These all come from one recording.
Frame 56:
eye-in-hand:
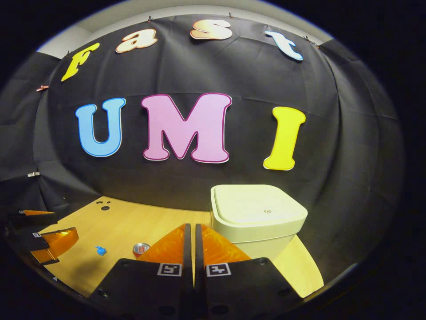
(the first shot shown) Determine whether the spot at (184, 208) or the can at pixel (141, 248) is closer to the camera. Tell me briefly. The can at pixel (141, 248) is closer.
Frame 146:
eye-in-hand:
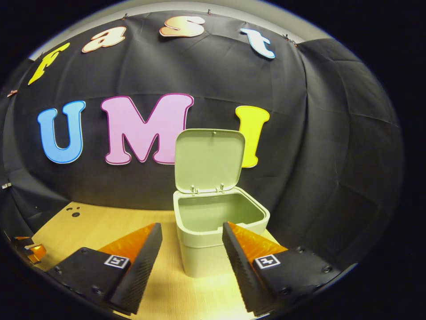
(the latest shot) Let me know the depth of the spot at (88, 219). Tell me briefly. I'd estimate 45.1 cm.
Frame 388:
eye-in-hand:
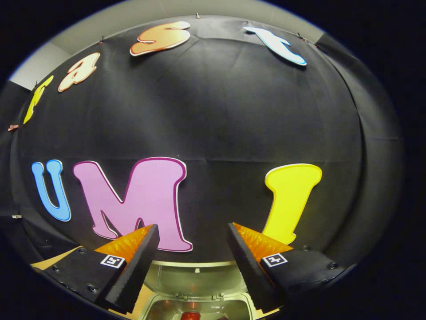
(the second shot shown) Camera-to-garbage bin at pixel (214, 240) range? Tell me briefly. Looks like 21.2 cm.
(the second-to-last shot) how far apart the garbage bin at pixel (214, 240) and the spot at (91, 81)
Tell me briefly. It comes to 70.3 cm.
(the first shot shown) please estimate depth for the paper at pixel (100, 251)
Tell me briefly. Somewhere near 28.2 cm.
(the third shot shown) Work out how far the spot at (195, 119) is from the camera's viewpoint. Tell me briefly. The camera is 27.5 cm from the spot at (195, 119).
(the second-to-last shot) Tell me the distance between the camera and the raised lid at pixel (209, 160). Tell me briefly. Somewhere near 37.4 cm.
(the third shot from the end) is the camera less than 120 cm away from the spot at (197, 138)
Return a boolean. true
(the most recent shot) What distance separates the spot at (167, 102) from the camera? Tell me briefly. Around 27.1 cm.
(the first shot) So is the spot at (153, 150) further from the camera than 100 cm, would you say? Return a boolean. false
